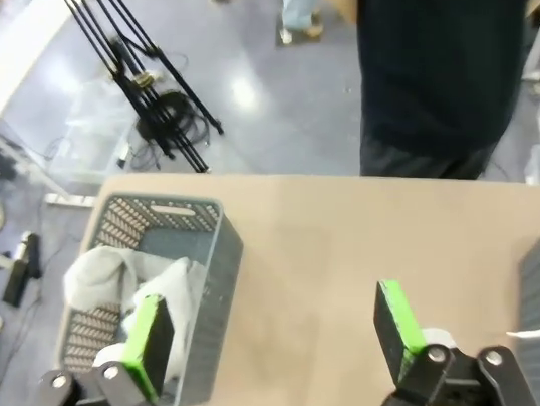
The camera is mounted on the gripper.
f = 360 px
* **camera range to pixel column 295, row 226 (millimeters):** 596
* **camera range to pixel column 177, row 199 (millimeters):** 528
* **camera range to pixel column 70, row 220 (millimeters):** 1921
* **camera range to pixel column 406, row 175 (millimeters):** 752
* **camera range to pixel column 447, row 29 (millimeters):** 427
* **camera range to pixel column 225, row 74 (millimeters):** 2121
